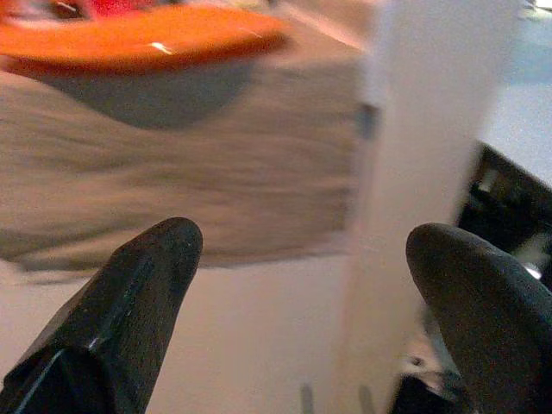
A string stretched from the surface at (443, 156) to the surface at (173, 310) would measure 27.6 cm.
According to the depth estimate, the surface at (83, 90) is 21.2 cm from the camera.
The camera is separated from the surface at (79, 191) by 25.8 cm.
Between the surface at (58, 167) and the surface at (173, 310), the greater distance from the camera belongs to the surface at (58, 167).
